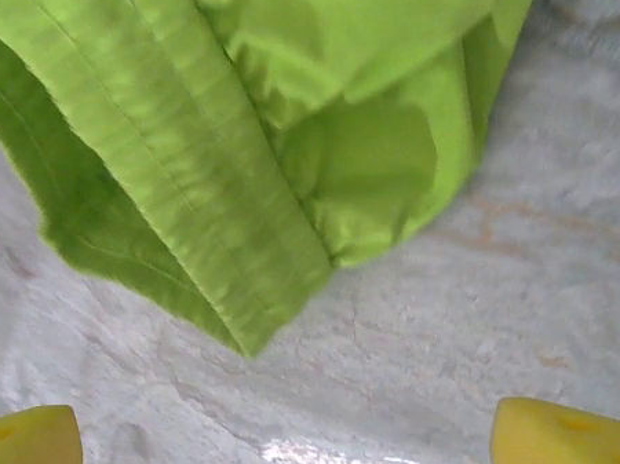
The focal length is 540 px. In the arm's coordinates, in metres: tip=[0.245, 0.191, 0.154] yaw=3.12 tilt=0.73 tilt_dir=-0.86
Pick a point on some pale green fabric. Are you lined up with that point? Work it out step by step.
Pale green fabric: pixel (233, 90)
Spot straight below the gripper: (464, 335)
Offset right in the picture ≈ -0.038 m
Offset up in the picture ≈ 0.078 m
Picture right, in the arm's axes = (cos(yaw), sin(yaw)) = (cos(3.12), sin(3.12)) = (-1.000, 0.022)
Picture up, in the arm's axes = (-sin(yaw), cos(yaw)) = (-0.022, -1.000)
Move = offset right × picture right + offset up × picture up = -0.038 × (-1.000, 0.022) + 0.078 × (-0.022, -1.000) = (0.036, -0.079) m
New position = tip + move = (0.245, 0.191) + (0.036, -0.079) = (0.281, 0.112) m
Distance to move = √(0.036² + (-0.079)²) = 0.087 m
Lined up (within 0.02 m)? 0.087 ≥ 0.02, so no
